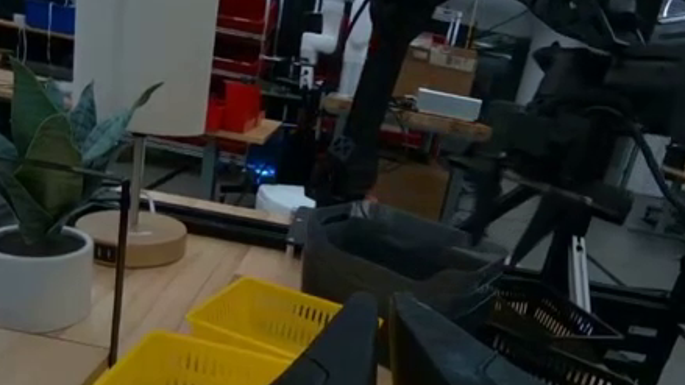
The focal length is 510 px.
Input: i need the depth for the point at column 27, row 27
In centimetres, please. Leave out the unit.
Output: 396.7
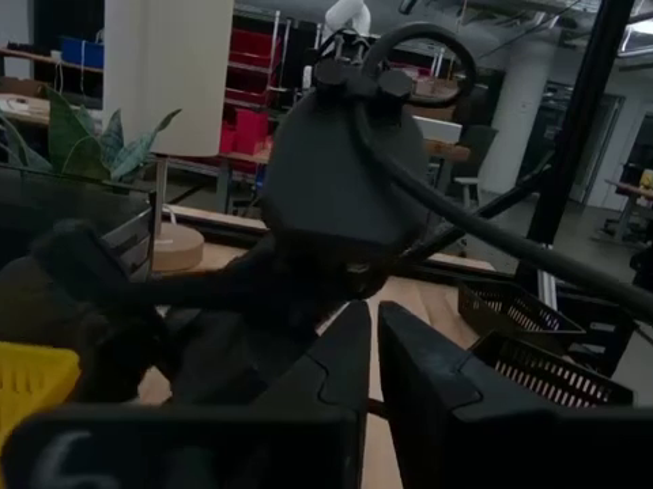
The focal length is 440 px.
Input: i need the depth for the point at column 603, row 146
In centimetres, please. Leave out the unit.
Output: 514.7
